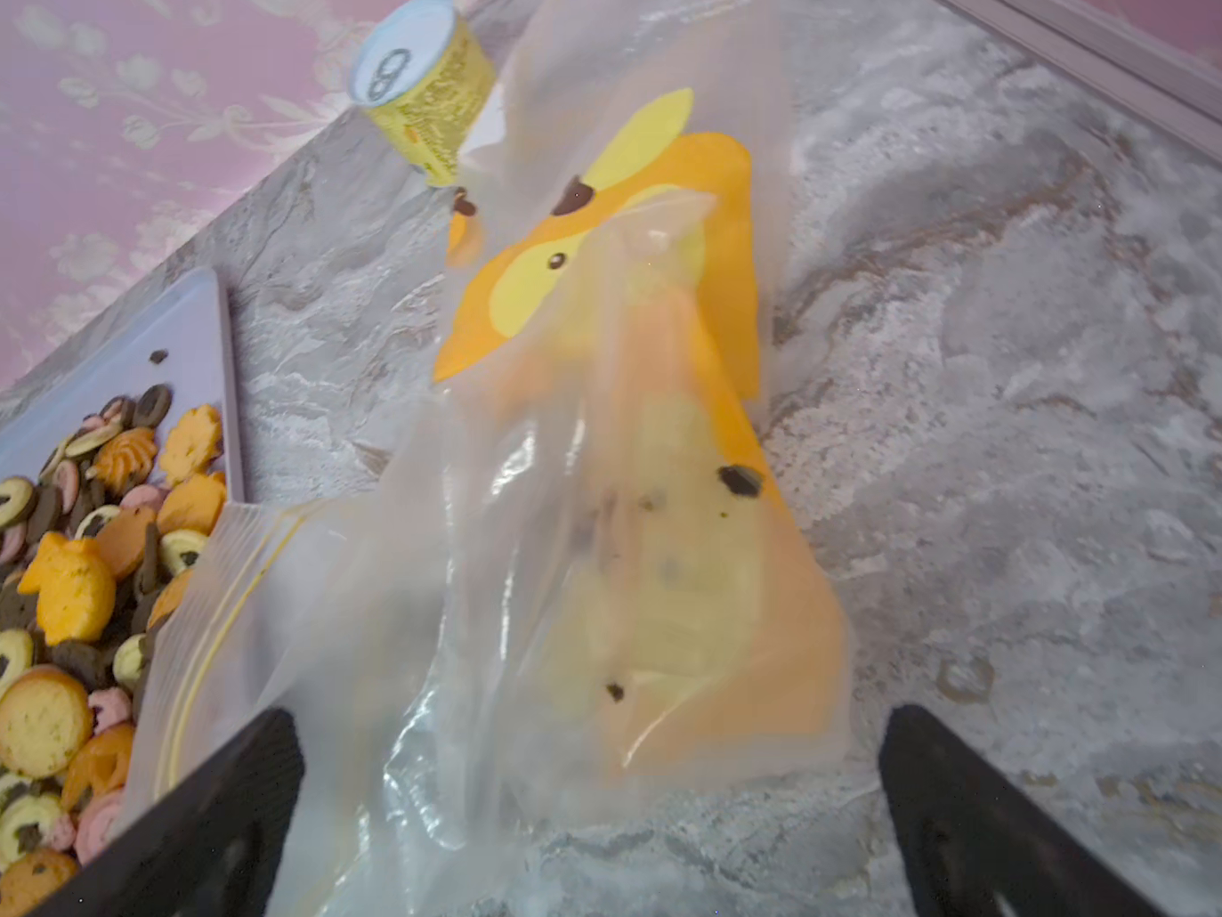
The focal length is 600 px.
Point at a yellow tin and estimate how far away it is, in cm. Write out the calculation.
Position in the image: (424, 86)
Opposite edges: (383, 132), (480, 46)
Apparent size = √((480 - 383)² + (132 - 46)²) = 130 px
Real size ≈ 6.8 cm
Depth = focal length × real size / apparent size = 600 × 6.8 / 130 = 31.4 cm
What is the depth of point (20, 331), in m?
0.533
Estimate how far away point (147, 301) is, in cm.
47.7
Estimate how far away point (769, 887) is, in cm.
16.6
